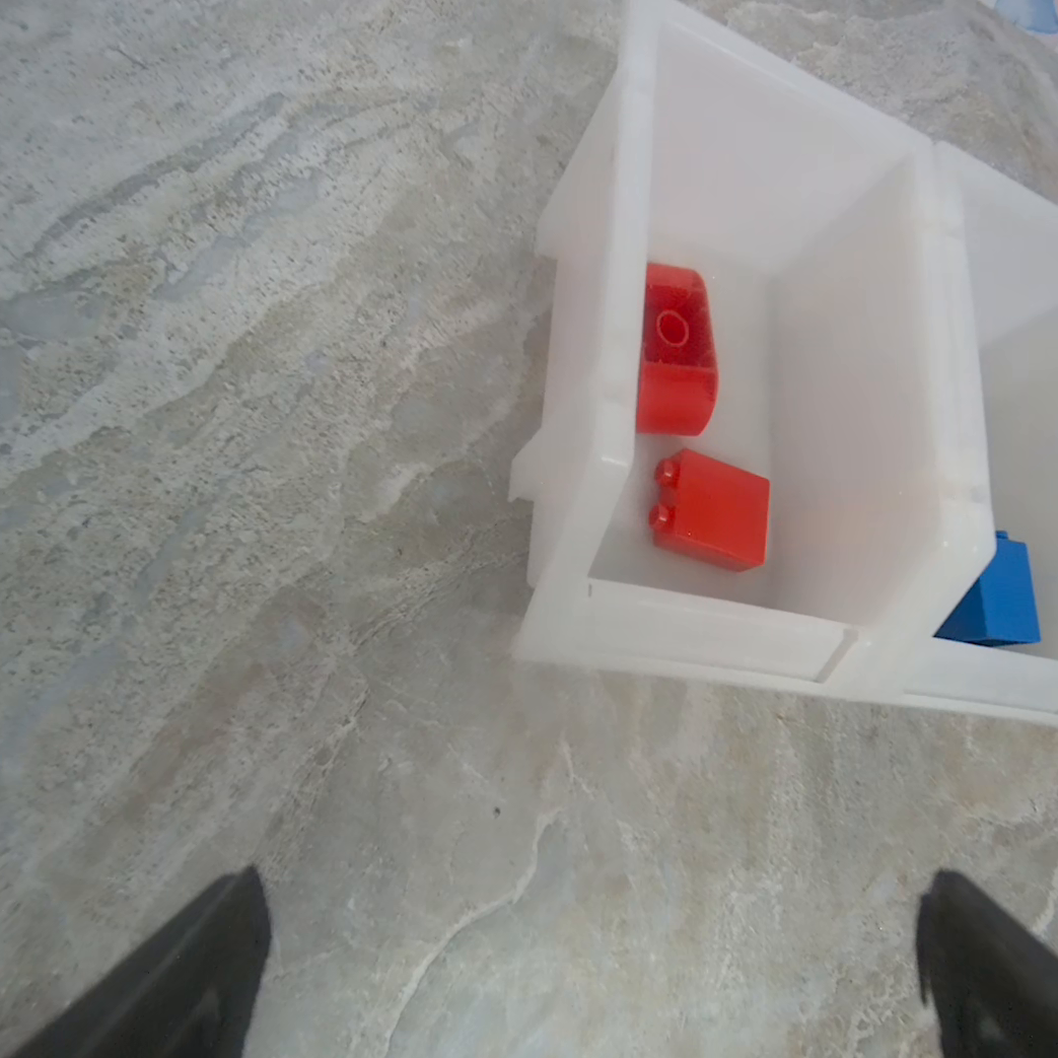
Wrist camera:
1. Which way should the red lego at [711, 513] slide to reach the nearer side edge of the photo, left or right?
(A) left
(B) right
B
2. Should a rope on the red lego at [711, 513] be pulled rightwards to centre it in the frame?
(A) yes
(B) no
B
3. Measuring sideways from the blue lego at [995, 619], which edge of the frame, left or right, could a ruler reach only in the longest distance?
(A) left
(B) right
A
